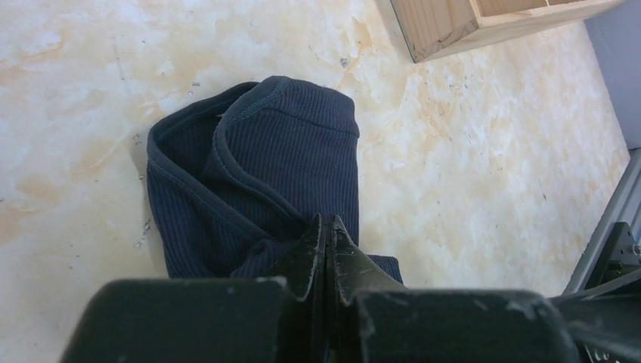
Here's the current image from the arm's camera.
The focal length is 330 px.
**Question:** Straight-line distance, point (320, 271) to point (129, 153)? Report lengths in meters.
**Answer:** 0.091

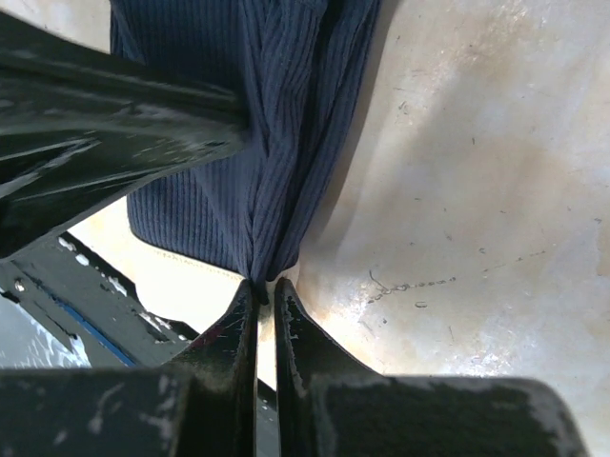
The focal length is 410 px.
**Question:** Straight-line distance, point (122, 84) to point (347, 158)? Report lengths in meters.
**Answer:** 0.066

